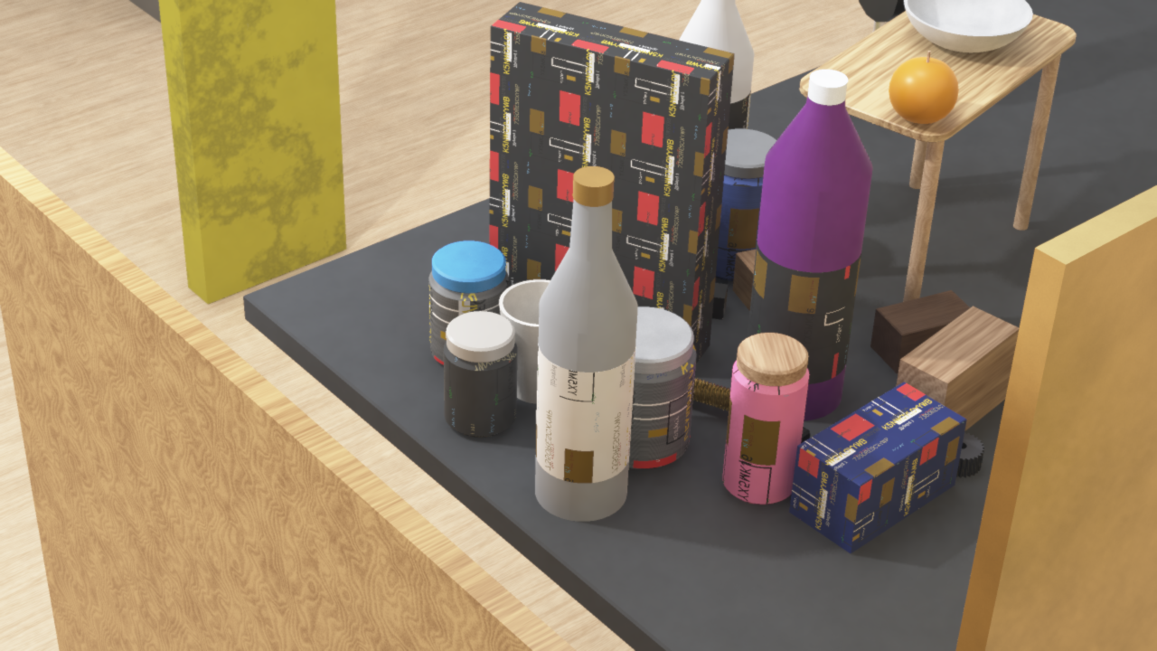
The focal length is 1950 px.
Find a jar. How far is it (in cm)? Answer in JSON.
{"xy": [765, 418], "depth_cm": 153.8}
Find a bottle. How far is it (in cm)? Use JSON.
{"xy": [813, 237], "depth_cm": 158.1}
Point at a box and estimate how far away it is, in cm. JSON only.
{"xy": [623, 127], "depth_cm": 162.7}
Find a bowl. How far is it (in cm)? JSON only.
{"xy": [969, 23], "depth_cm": 184.8}
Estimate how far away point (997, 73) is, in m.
1.774
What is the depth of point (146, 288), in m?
1.420
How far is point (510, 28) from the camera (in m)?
1.630
